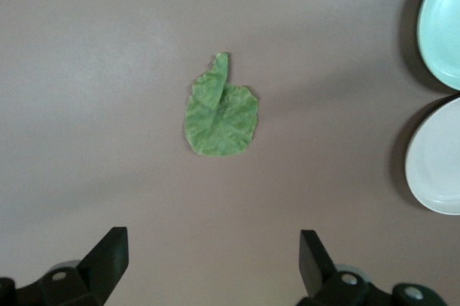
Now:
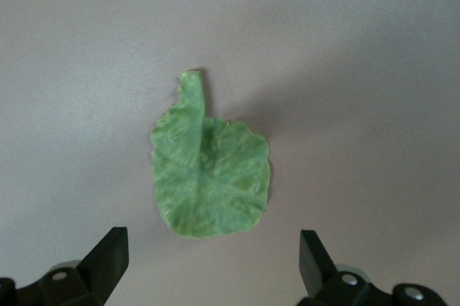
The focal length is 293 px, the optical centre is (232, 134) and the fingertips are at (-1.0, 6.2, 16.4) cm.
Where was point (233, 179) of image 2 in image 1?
[234, 122]
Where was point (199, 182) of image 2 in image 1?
[214, 120]
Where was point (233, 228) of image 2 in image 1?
[228, 152]
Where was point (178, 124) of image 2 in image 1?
[210, 82]
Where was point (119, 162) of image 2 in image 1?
[167, 100]
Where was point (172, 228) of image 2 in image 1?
[191, 146]
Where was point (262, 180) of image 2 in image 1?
[250, 126]
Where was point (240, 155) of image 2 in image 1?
[241, 108]
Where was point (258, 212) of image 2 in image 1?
[245, 144]
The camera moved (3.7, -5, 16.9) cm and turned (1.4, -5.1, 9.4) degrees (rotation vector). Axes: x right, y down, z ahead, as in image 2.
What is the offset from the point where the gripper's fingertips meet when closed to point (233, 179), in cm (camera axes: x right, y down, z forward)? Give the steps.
Match in image 1: (234, 122)
Lens distortion: small
With the camera's turn undone = (234, 122) rotated by (-1.4, 5.1, -9.4) degrees = (259, 127)
Shift in y = 127 - 179 = -52 px
Pixels from centre = 127 - 134 = -7 px
Depth = (focal length · move down - pixels from centre · move ahead) / shift = (293 · (-5) - (-7) · 16.9) / (-52) = (-1465 - (-118.3)) / (-52) = -1346.7 / (-52) = 25.9 cm
Right of the camera = (x - centre x) · depth / focal length = (233 - 232) · 25.9 / 293 = 0.1 cm
Down from the camera = (y - centre y) · depth / focal length = (179 - 134) · 25.9 / 293 = 4.0 cm
Offset = (right, down, depth) - fingertips = (0.1, 4.0, 25.9) - (-1.0, 6.2, 16.4) = (1.1, -2.2, 9.5) cm
Would closing now pinch that exact spot? no
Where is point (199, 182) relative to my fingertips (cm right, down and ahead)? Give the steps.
Match in image 1: (214, 120)
Lens distortion: small
With the camera's turn undone = (214, 120) rotated by (-1.4, 5.1, -9.4) degrees = (239, 128)
Shift in y = 128 - 182 = -54 px
Pixels from centre = 128 - 134 = -6 px
Depth = (focal length · move down - pixels from centre · move ahead) / shift = (293 · (-5) - (-6) · 16.9) / (-54) = (-1465 - (-101.4)) / (-54) = -1363.6 / (-54) = 25.3 cm
Right of the camera = (x - centre x) · depth / focal length = (199 - 232) · 25.3 / 293 = -2.8 cm
Down from the camera = (y - centre y) · depth / focal length = (182 - 134) · 25.3 / 293 = 4.1 cm
Offset = (right, down, depth) - fingertips = (-2.8, 4.1, 25.3) - (-1.0, 6.2, 16.4) = (-1.8, -2.1, 8.9) cm
Would closing now pinch that exact spot? no
